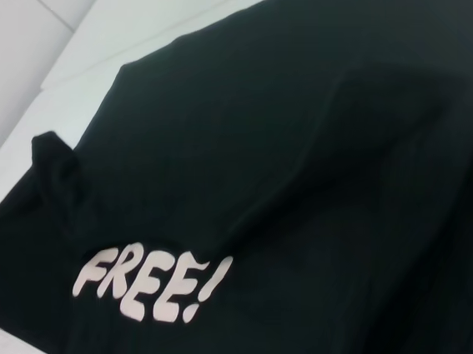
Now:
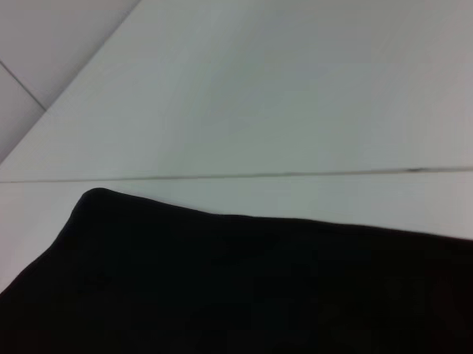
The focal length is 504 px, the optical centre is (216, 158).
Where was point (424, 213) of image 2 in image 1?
out of view
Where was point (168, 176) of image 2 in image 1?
[178, 20]
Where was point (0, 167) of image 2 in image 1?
[46, 78]
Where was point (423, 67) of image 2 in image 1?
out of view
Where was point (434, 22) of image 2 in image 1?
out of view
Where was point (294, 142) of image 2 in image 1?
out of view
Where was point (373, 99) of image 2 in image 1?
out of view
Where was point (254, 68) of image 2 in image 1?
out of view
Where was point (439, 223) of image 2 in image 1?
out of view
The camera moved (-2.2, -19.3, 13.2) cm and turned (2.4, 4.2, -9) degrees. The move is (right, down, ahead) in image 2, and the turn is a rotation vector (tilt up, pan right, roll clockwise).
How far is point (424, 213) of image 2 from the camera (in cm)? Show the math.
Same point in image 1: out of view, so can't triangulate
Depth by eye ≈ 36.4 cm
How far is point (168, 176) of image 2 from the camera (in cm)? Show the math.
Same point in image 1: (178, 20)
Lens distortion: small
Corrected for the turn = (178, 20) rotated by (-2.4, -4.2, 9) degrees = (162, 34)
Parallax in y = 34 - 176 = -142 px
Pixels from centre = 34 - 158 = -124 px
Depth = (focal length × move down - pixels from centre × move ahead) / parallax = (504 × (-19.3) - (-124) × 13.2) / (-142) = (-9727.2 - (-1636.8)) / (-142) = -8090.4 / (-142) = 57.0 cm
